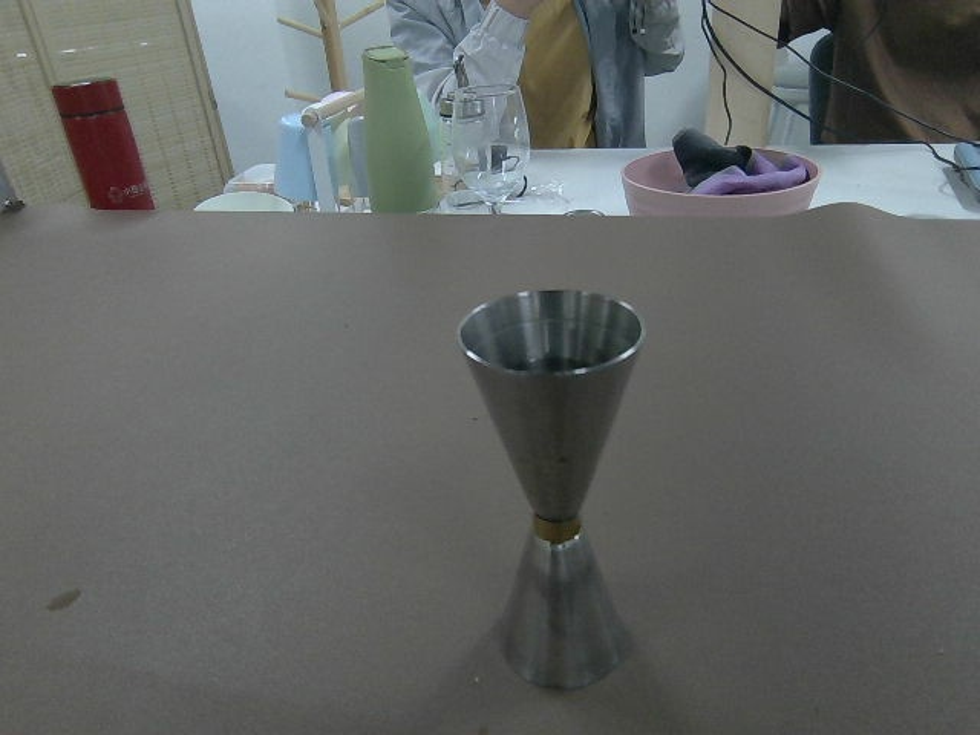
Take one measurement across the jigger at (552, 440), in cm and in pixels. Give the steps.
Physical size ≈ 12.4 cm
Edge pixels: (552, 291), (552, 686)
Apparent size = 686 − 291 = 395 px
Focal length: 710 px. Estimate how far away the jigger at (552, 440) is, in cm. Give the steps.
Depth = focal length × physical size ÷ apparent size = 710 × 12.4 ÷ 395 = 22.3 cm
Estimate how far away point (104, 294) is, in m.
0.539
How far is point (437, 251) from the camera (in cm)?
56.8
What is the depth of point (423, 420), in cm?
36.0
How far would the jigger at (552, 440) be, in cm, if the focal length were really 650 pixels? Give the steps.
Depth = focal length × physical size ÷ apparent size = 650 × 12.4 ÷ 395 = 20.4 cm
